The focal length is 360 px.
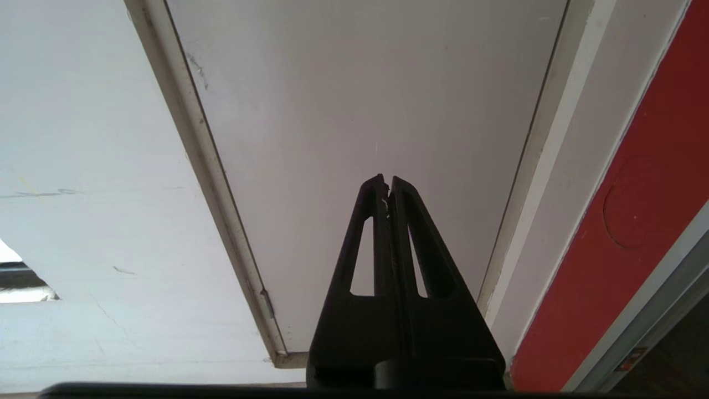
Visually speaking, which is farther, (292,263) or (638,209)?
(292,263)

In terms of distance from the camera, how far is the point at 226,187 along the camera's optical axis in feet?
2.08

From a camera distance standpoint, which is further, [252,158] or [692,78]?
[252,158]

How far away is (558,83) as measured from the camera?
0.52 metres

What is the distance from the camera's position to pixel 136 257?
0.71 metres

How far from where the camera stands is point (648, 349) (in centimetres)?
58.6

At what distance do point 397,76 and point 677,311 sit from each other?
0.53 meters

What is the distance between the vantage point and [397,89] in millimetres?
525

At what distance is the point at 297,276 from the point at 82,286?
18.35 inches

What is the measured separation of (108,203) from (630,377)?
1.02 meters

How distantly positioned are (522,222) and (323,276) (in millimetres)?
428

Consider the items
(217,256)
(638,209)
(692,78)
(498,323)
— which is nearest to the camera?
(692,78)

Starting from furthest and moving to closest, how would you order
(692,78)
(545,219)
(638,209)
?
(545,219) → (638,209) → (692,78)

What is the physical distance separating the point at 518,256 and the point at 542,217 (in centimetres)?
10.8

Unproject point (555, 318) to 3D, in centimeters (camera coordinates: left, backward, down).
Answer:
(-41.6, -74.4, 24.2)

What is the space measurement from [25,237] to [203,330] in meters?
0.41

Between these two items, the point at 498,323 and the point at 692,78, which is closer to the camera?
the point at 692,78

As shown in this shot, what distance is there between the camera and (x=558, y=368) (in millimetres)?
747

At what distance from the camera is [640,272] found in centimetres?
51.6

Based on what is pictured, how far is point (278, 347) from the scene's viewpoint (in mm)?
1009

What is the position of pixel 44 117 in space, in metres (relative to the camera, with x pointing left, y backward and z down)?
(0.449, -0.512, -0.122)

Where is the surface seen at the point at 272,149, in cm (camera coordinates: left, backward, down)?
(13.7, -58.7, -8.6)

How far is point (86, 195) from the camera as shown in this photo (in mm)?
606
